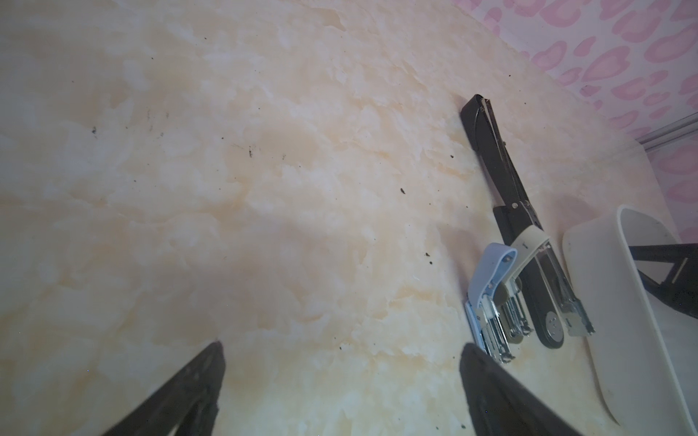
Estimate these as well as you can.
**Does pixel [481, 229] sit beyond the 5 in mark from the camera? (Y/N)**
Y

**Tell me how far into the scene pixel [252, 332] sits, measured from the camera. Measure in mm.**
158 mm from the camera.

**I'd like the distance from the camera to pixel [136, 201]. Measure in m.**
That's 0.155 m.

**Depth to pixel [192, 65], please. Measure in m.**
Depth: 0.198 m.

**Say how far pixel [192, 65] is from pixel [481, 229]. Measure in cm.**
My estimate is 32.1 cm.

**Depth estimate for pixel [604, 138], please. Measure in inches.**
About 21.1 in from the camera.

